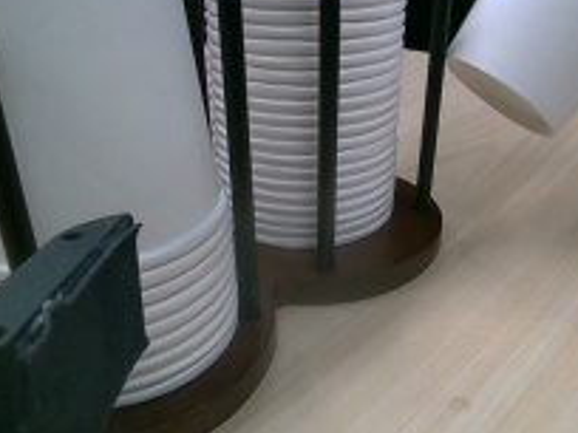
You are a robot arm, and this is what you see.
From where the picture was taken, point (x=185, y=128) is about 15.5 cm away.
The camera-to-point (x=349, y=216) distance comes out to 23.6 cm.
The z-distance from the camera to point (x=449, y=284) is 23.6 cm.
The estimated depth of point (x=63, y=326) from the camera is 7.2 cm.
